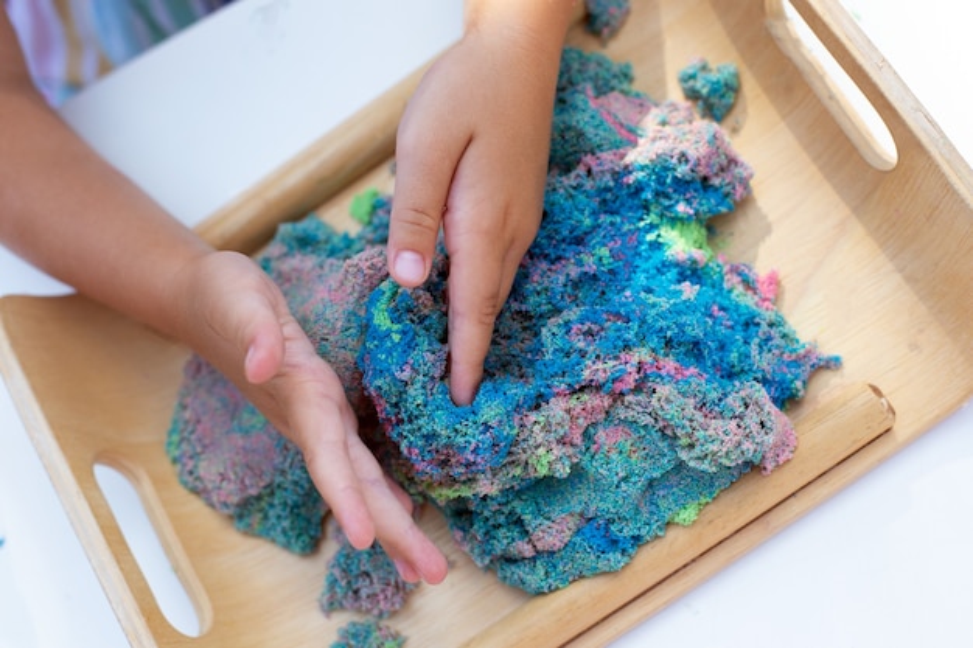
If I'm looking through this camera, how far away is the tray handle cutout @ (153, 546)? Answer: 61.2 cm
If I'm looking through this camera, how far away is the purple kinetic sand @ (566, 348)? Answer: 53.3 cm
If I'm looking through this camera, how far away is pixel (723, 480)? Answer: 54.0 cm
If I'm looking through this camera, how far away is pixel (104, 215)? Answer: 60.0 cm
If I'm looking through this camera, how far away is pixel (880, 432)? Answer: 54.1 cm
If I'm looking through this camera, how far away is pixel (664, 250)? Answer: 55.7 cm
